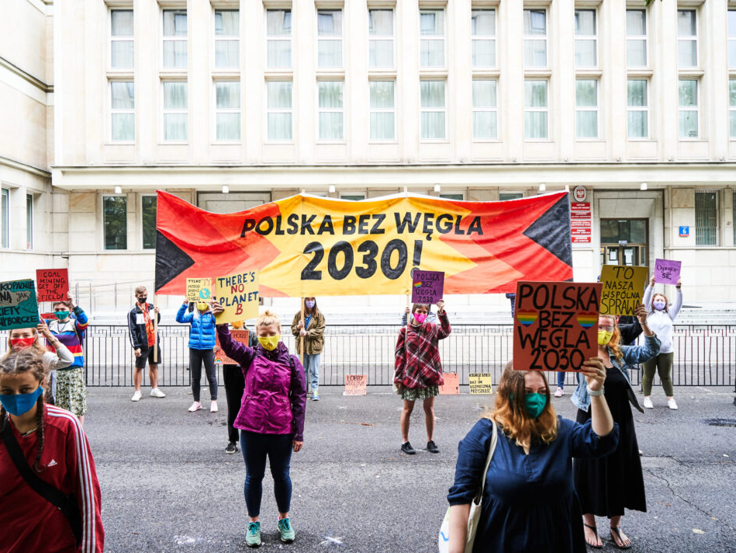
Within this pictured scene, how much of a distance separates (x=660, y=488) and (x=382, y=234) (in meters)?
4.25

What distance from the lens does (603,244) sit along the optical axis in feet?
82.1

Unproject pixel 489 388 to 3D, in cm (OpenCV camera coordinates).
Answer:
(208, 192, 981)

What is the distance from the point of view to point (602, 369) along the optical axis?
9.52ft

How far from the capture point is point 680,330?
58.0 ft

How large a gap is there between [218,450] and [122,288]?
18.5 meters

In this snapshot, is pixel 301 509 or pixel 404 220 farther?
pixel 404 220

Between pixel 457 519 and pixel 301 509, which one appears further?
pixel 301 509

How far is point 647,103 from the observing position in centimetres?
2430

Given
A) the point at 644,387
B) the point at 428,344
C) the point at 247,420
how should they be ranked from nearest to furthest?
the point at 247,420, the point at 428,344, the point at 644,387

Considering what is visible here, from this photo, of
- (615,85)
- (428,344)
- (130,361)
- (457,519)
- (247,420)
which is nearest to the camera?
(457,519)

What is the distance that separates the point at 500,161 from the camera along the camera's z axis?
2355 cm

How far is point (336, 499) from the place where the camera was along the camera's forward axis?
5563 millimetres

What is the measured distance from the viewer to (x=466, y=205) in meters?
7.50

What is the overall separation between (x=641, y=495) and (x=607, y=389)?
87 centimetres

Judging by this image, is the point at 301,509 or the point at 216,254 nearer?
the point at 301,509

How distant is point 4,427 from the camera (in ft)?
8.63

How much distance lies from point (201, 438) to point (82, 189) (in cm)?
1936

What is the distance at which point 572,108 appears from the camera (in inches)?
926

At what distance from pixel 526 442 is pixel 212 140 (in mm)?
23026

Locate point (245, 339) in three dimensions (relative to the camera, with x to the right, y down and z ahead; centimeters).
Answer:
(-141, 72, 656)

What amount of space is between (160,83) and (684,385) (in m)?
21.8

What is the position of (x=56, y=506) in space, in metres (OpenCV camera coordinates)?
(-1.46, 1.07, 2.65)
